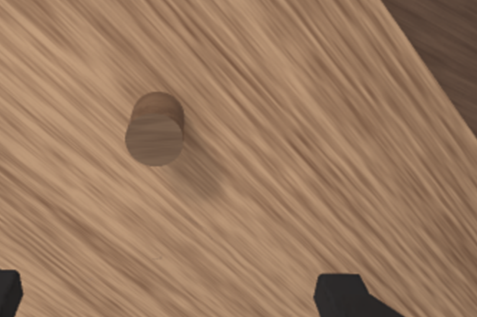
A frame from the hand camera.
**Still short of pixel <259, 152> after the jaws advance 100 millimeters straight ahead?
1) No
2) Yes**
2) Yes

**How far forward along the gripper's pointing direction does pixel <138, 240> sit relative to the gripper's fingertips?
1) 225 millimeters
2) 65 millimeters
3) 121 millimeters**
3) 121 millimeters

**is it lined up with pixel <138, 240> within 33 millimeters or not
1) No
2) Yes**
1) No

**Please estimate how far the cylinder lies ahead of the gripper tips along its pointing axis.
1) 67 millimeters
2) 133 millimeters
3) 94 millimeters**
3) 94 millimeters

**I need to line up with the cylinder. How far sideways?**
Left 6 millimeters.

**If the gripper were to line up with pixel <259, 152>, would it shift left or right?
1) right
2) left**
1) right

